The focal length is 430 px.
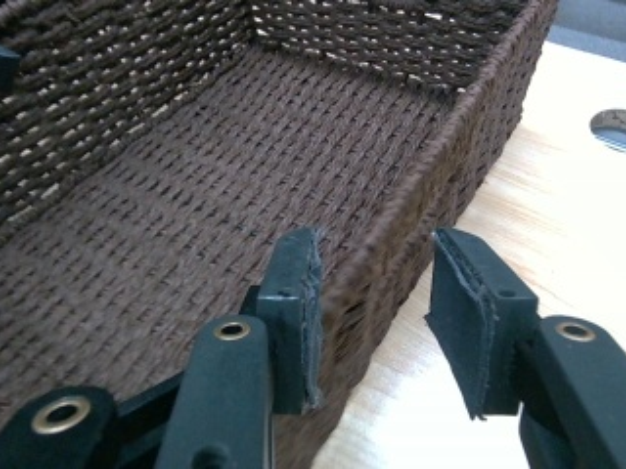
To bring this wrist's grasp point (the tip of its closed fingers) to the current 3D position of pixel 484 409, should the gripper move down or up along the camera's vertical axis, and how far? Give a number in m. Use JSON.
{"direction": "down", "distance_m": 0.026}

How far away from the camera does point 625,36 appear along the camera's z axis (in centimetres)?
128.3

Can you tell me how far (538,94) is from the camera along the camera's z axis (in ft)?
1.094

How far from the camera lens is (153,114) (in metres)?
0.344

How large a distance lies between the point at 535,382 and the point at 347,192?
22.0 centimetres

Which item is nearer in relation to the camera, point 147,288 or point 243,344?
point 243,344

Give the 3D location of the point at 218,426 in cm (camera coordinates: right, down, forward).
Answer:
(-1.1, 2.3, 5.1)

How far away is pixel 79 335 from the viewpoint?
0.807ft

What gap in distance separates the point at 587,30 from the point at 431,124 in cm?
143.0

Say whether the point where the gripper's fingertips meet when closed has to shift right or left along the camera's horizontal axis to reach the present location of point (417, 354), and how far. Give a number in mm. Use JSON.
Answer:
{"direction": "right", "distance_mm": 40}

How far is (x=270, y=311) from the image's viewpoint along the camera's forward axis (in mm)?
74

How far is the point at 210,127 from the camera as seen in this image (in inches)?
13.22

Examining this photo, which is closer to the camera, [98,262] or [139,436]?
[139,436]

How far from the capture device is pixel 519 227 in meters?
0.264

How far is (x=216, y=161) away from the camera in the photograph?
0.313 metres

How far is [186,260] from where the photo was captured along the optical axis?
0.871ft

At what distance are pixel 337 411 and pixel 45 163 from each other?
9.88 inches

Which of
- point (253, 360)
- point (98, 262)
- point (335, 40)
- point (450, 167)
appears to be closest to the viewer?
point (253, 360)

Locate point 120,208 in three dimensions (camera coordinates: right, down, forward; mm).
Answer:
(-131, -18, 299)

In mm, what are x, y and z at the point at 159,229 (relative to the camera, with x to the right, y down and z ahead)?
(-99, -3, 283)

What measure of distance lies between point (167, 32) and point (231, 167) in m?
0.118

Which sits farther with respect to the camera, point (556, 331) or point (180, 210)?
point (180, 210)

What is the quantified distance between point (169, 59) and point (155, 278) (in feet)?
0.593

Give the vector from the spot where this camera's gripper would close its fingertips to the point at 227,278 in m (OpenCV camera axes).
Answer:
(-0.066, 0.019, 0.142)

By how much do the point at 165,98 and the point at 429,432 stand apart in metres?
0.305

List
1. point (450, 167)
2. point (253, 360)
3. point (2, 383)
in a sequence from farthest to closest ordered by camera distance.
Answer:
point (2, 383)
point (450, 167)
point (253, 360)

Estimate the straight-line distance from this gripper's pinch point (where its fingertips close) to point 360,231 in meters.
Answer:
0.148
